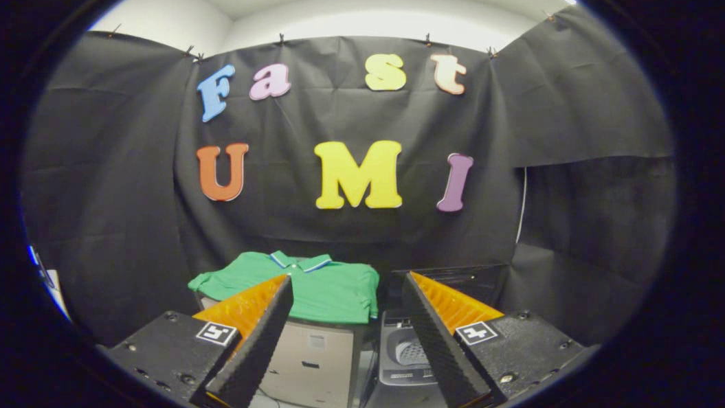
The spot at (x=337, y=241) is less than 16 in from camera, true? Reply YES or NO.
NO
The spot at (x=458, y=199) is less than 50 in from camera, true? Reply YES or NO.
YES
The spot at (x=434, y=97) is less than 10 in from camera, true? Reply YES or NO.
NO
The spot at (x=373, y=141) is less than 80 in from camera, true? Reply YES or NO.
YES
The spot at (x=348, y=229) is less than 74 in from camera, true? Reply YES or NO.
YES
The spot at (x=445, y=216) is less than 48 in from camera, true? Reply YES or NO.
YES
